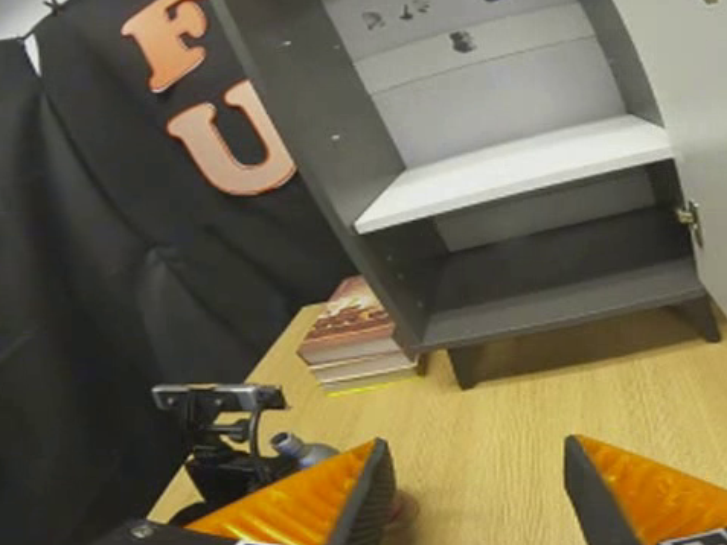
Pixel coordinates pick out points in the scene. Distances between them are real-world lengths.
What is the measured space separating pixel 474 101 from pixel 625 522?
0.828 metres

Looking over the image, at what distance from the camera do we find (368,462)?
13.4cm

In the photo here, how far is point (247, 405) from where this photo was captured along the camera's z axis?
410 mm

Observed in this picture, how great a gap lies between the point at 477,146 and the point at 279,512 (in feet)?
2.720

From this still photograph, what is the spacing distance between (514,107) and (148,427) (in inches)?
47.20

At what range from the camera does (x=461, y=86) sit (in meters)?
0.766

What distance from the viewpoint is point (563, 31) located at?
2.161ft

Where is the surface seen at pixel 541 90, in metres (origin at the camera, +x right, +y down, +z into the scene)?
(0.305, -0.382, 0.732)

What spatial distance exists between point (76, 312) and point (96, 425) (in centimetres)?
32.0

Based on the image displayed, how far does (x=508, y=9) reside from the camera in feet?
2.192

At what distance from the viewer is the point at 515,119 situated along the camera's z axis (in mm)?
775

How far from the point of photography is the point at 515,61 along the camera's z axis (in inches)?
28.23

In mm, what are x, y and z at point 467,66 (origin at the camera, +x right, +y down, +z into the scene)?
(168, -428, 743)

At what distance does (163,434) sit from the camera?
3.513 ft

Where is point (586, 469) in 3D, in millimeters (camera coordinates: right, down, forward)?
(62, 67, 112)

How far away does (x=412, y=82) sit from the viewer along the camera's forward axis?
30.70 inches
